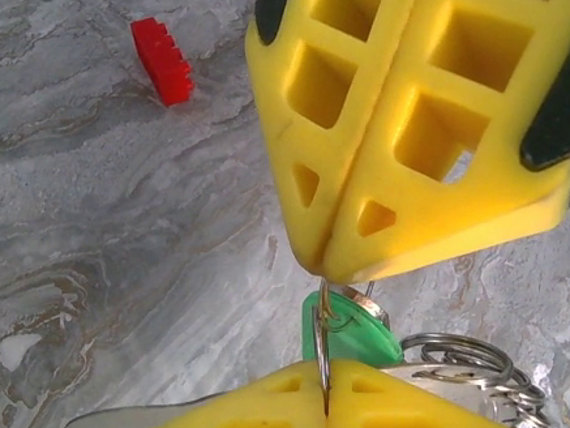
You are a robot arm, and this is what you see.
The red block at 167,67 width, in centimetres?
2.8 centimetres

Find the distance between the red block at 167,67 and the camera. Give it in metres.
0.359 metres

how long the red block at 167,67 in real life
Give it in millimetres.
70 millimetres

